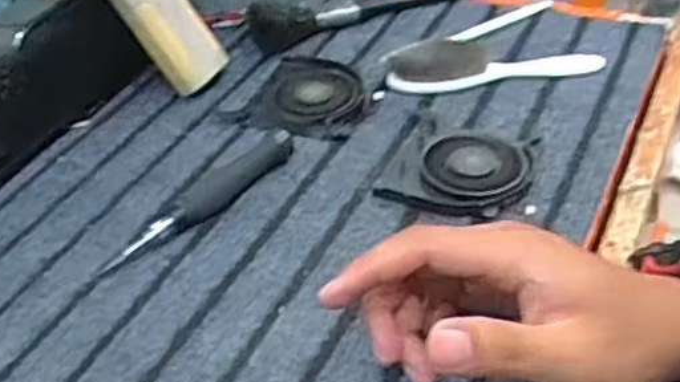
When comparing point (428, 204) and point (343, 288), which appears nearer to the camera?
point (343, 288)

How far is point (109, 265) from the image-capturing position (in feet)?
1.491

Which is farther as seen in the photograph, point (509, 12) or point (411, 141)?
point (509, 12)

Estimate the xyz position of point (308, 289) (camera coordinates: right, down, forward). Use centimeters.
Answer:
(-1.7, 5.3, 43.5)

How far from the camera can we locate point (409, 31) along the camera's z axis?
0.645m

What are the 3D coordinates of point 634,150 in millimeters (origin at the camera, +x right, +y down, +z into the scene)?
(177, -26, 513)

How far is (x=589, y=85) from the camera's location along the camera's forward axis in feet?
1.862

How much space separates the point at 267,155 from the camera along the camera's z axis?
0.513 meters

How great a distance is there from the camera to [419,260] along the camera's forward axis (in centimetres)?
34.4

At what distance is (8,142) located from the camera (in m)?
0.504

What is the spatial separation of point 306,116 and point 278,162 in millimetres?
51

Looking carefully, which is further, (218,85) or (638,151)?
(218,85)

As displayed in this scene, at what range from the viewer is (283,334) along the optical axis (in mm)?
413

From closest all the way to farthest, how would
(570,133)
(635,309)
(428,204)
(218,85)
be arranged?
(635,309) < (428,204) < (570,133) < (218,85)

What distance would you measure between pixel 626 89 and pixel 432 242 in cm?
27.8

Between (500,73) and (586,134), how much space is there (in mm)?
84

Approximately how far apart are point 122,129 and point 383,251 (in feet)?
0.947

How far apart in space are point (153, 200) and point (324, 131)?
0.124 meters

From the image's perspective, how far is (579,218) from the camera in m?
0.469

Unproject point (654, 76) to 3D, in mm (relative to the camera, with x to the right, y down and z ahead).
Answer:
(211, -79, 570)

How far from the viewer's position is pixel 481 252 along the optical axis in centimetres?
34.4

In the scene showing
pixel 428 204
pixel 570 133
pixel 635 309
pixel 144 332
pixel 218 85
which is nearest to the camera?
pixel 635 309

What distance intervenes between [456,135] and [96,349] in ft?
0.844
